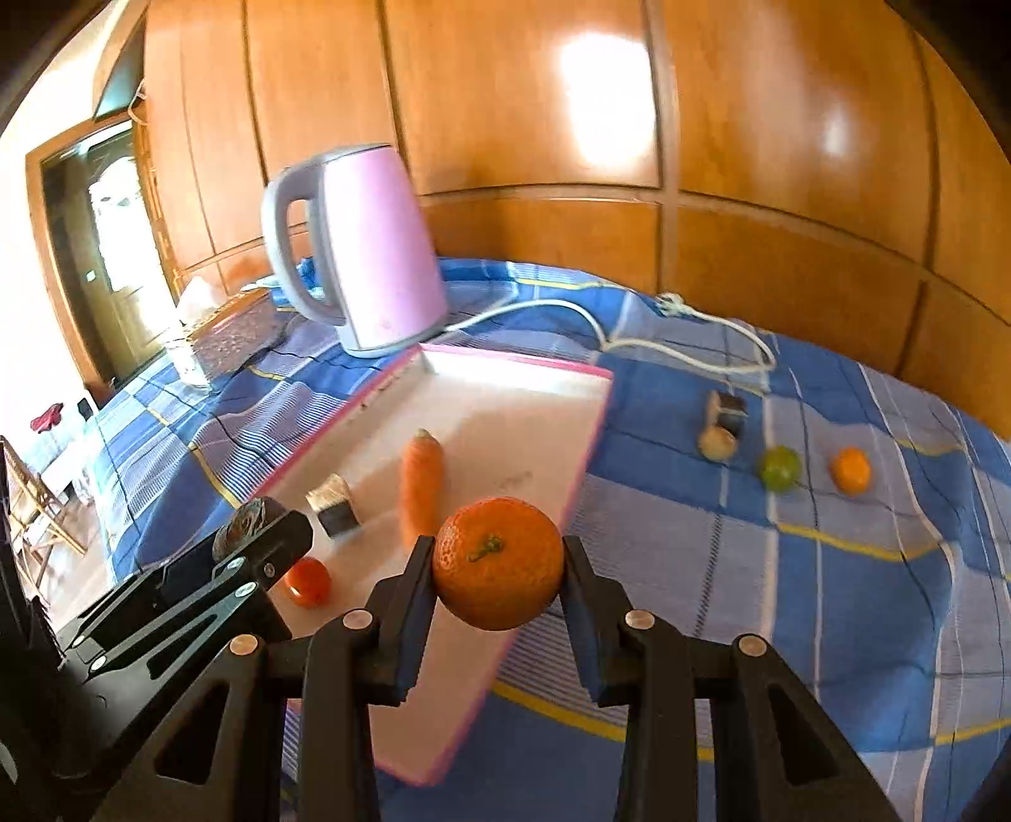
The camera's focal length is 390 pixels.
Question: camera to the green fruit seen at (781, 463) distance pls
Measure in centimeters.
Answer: 21.6 cm

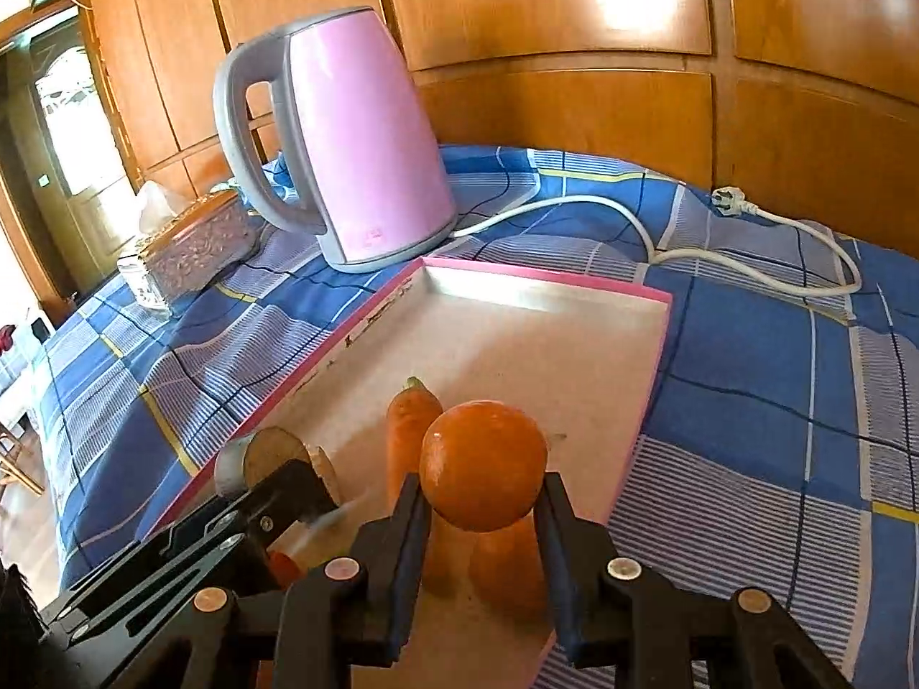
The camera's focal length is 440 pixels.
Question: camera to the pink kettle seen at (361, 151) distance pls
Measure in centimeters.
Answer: 32.2 cm

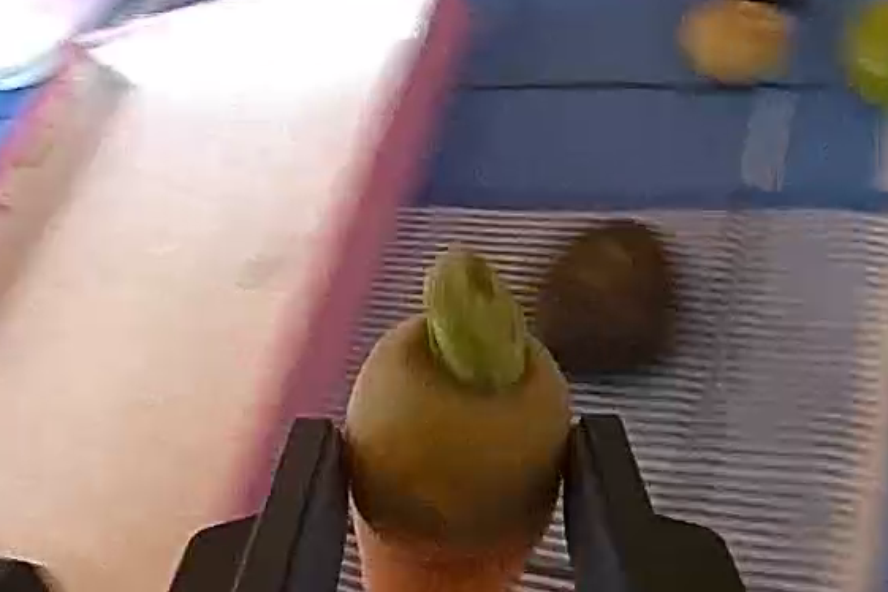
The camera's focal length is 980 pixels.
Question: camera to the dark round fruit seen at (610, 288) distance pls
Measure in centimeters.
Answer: 22.5 cm

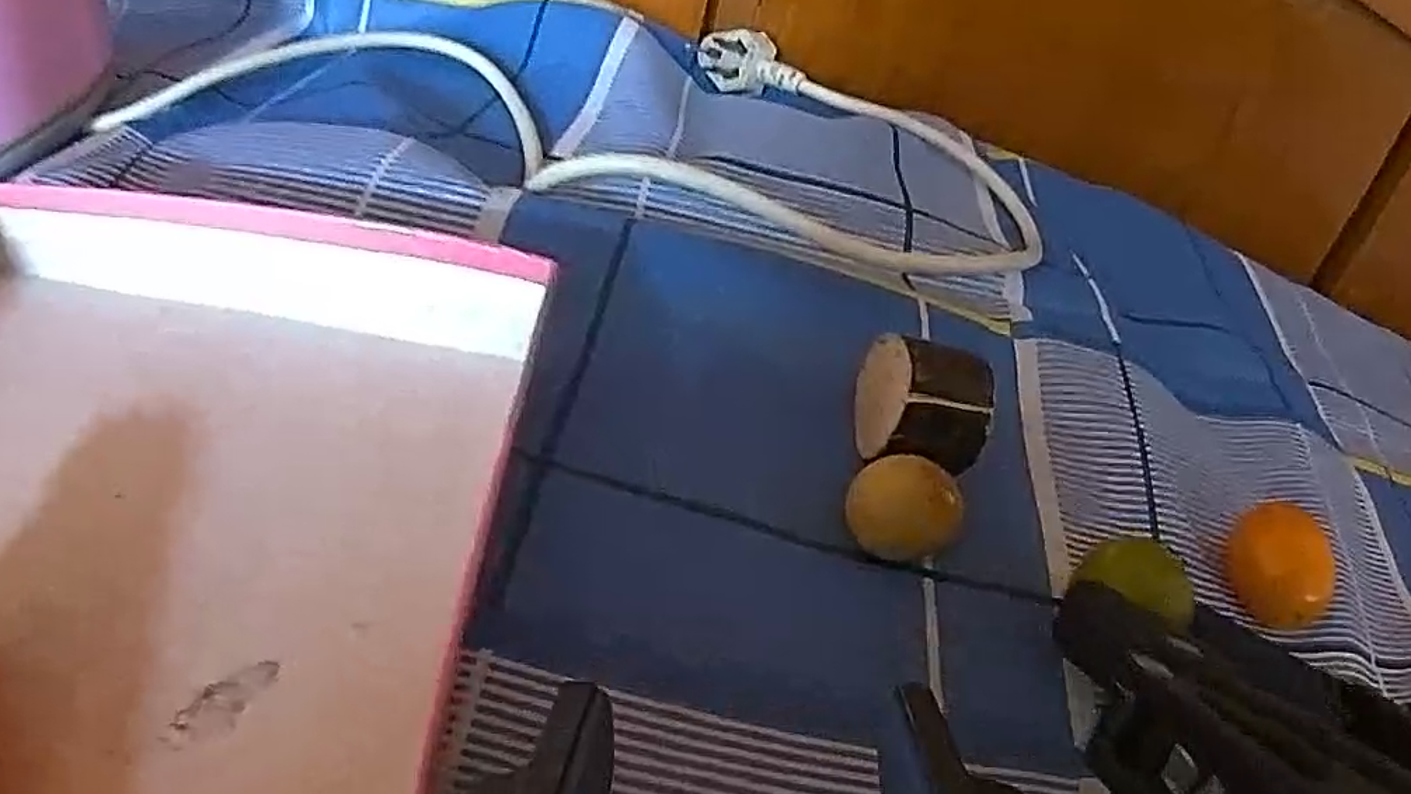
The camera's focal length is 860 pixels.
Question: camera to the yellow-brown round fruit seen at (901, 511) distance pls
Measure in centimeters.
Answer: 19.4 cm

